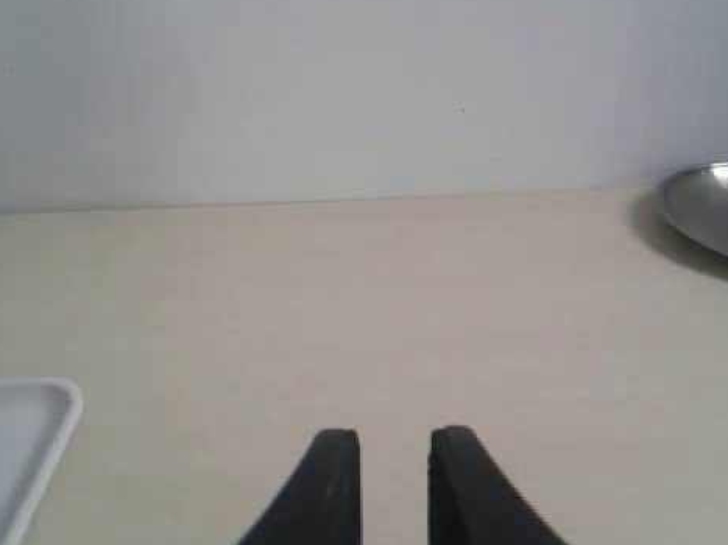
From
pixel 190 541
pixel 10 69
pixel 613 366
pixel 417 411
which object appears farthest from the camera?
pixel 10 69

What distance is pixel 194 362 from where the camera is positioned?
0.464m

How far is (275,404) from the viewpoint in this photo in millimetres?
431

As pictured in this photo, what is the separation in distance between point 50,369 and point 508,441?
0.268 metres

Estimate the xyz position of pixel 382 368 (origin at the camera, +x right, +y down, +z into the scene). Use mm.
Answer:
(11, 57, 458)

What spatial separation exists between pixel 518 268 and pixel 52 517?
34.7 cm

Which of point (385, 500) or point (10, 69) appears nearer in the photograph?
point (385, 500)

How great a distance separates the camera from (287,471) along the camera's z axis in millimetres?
388

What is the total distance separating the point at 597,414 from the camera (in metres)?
0.424

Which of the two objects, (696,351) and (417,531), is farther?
(696,351)

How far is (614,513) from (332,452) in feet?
0.984

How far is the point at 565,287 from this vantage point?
1.787ft

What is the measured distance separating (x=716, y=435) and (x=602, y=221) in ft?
0.857

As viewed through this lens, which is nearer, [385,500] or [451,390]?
[385,500]

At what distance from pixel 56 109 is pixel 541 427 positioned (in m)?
0.483

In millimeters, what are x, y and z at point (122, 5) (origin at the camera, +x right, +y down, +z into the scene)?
(-190, -211, 615)

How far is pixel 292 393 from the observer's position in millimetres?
439

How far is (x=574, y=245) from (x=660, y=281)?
7.4 centimetres

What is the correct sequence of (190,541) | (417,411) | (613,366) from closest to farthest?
1. (190,541)
2. (417,411)
3. (613,366)

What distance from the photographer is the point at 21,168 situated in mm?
686

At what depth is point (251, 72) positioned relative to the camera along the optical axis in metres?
0.650

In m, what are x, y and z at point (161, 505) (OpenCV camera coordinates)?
(-0.096, 0.111, 0.370)

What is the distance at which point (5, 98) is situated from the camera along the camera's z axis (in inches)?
25.64
